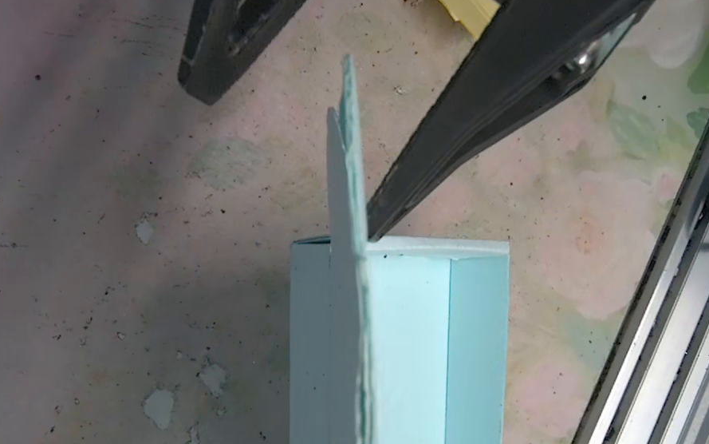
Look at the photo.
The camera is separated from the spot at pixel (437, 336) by 0.270 m.
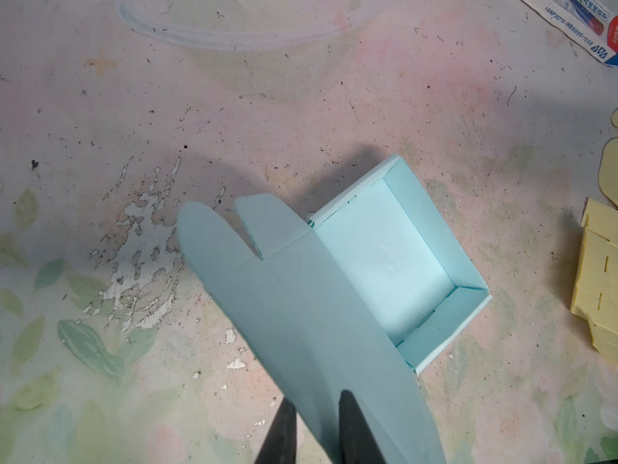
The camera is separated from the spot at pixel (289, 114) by 0.274 m.
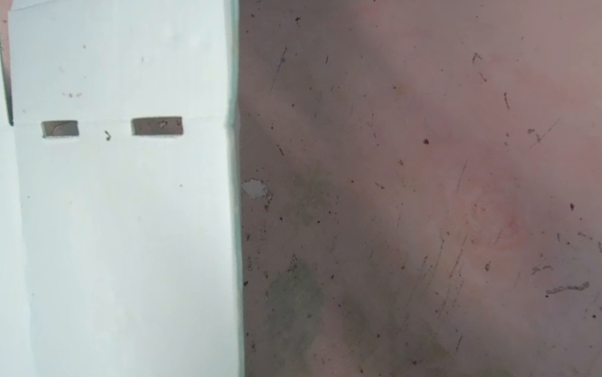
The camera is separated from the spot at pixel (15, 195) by 0.138 m.
